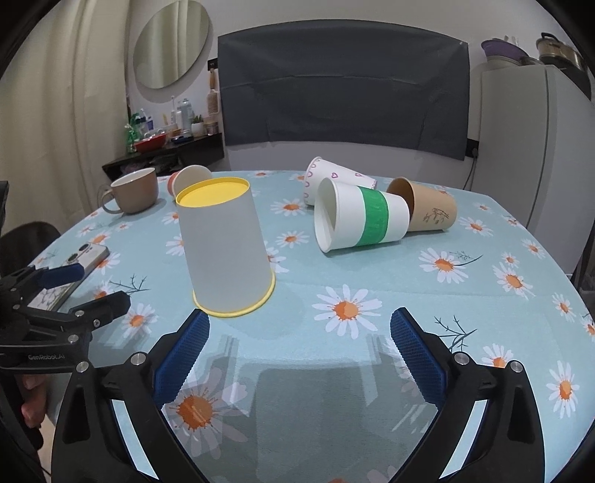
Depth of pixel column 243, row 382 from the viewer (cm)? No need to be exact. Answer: Roughly 12cm.
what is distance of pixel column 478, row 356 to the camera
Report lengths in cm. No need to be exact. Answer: Roughly 12cm.
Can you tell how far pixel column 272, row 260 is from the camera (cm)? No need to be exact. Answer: Roughly 23cm.
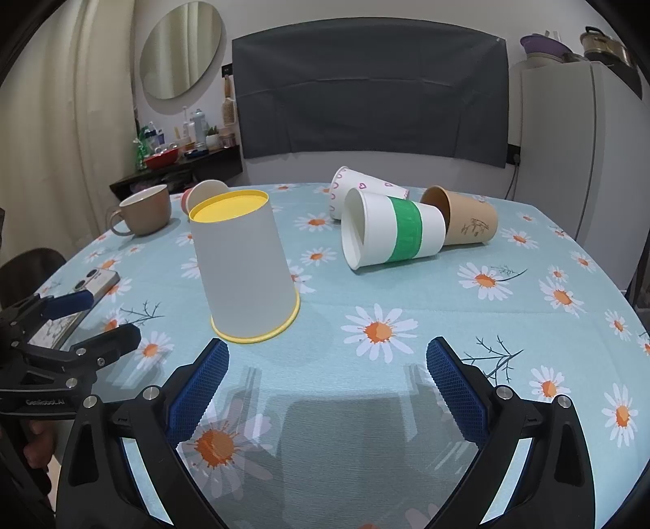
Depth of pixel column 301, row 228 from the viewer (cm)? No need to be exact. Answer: Roughly 33cm.
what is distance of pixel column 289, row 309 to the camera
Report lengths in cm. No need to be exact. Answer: Roughly 18cm.
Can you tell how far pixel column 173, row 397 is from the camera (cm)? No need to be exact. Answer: Roughly 6cm.
